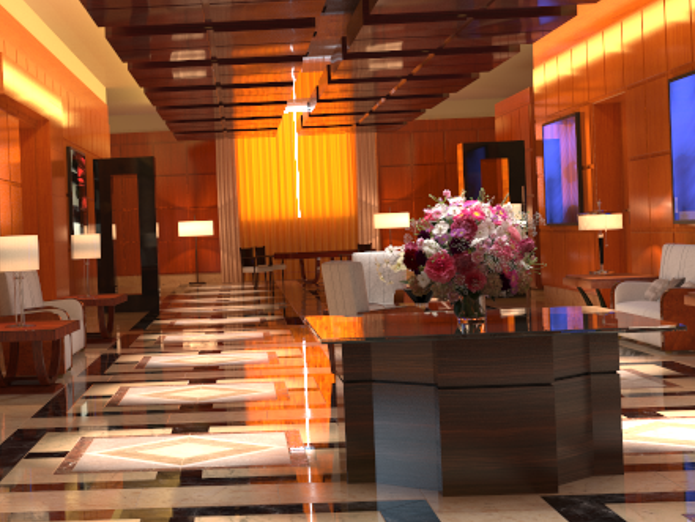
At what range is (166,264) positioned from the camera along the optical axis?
33.8m

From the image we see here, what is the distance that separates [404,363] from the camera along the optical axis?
6.66m

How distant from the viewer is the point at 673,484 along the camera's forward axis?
6.62 meters

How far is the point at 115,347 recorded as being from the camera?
15.3 metres

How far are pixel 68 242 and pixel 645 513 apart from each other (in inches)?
590

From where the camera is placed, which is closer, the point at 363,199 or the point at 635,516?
the point at 635,516

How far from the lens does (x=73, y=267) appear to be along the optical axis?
67.0 ft

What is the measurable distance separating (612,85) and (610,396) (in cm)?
1041

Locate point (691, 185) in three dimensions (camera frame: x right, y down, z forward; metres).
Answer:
(3.28, -0.73, 13.95)

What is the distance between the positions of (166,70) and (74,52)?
5109 mm

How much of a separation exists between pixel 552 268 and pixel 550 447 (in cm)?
1406

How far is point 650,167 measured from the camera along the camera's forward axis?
15.4m

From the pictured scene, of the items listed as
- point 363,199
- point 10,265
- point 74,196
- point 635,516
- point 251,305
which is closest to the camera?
point 635,516

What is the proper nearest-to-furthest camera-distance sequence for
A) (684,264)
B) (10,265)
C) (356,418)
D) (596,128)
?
(356,418) < (10,265) < (684,264) < (596,128)

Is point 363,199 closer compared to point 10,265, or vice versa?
point 10,265

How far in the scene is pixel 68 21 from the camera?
733 inches

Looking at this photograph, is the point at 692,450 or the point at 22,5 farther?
the point at 22,5

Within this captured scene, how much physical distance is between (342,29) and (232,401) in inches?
455

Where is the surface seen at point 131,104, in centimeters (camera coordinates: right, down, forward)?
(-485, -352, 3108)

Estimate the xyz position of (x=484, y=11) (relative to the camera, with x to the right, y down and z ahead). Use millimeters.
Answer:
(1377, -2533, 14426)

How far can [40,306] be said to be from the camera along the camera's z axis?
1437cm

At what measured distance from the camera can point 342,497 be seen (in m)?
6.45

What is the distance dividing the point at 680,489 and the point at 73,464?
3.14 m
